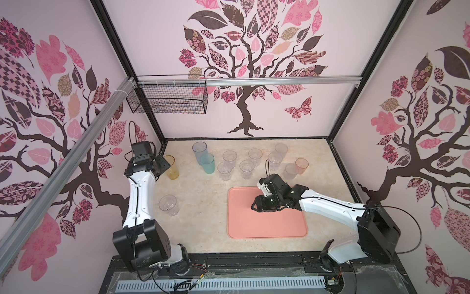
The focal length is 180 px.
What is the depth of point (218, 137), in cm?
126.9
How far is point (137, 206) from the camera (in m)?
0.45
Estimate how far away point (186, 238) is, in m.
0.83
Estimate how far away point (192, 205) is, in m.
0.93
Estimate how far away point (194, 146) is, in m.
1.02
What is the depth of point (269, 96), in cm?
104.6
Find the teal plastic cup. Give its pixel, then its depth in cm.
(207, 160), 108.3 cm
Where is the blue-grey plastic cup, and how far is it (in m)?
(199, 148), 1.043 m
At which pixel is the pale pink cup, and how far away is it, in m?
(291, 171), 1.051 m
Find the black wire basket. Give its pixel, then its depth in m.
(192, 98), 0.811 m
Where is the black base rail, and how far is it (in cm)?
(124, 274), 74.8 cm
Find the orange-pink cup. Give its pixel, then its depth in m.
(302, 164), 1.006 m
